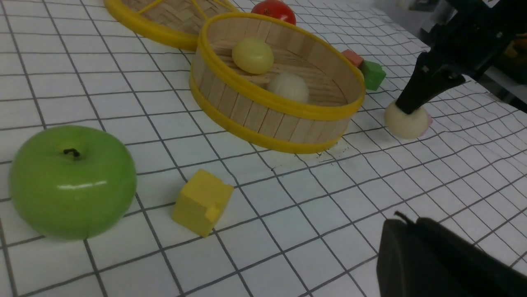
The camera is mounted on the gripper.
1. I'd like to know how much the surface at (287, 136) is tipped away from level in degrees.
88°.
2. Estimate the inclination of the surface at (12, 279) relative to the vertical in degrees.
90°.
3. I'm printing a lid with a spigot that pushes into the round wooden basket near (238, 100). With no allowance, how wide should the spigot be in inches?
8.2 inches.
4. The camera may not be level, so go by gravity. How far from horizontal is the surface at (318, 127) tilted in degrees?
90°.
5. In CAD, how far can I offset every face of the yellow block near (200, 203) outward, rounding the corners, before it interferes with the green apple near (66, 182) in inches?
1.4 inches.
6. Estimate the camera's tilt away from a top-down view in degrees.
52°.
